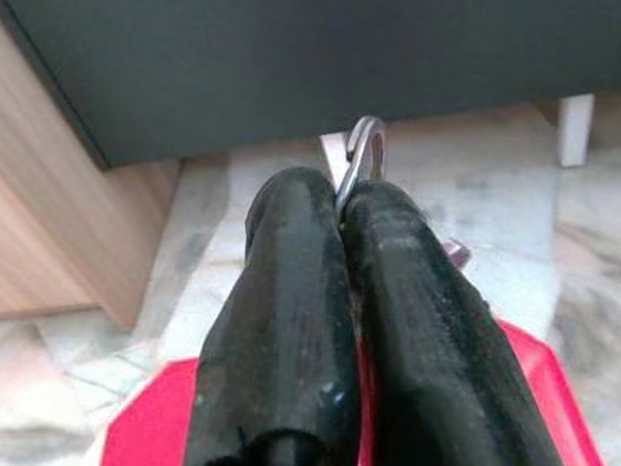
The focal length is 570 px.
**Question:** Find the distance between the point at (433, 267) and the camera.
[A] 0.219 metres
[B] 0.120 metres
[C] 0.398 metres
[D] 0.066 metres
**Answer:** [D] 0.066 metres

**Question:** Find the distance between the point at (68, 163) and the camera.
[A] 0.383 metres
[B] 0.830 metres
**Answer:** [B] 0.830 metres

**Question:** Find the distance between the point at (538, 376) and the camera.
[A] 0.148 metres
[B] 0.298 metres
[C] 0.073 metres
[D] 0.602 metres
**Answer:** [B] 0.298 metres

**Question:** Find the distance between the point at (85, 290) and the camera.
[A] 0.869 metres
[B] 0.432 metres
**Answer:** [A] 0.869 metres

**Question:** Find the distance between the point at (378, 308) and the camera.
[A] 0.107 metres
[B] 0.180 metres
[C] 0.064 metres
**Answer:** [C] 0.064 metres

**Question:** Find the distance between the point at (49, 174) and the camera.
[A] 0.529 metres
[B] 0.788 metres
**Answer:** [B] 0.788 metres

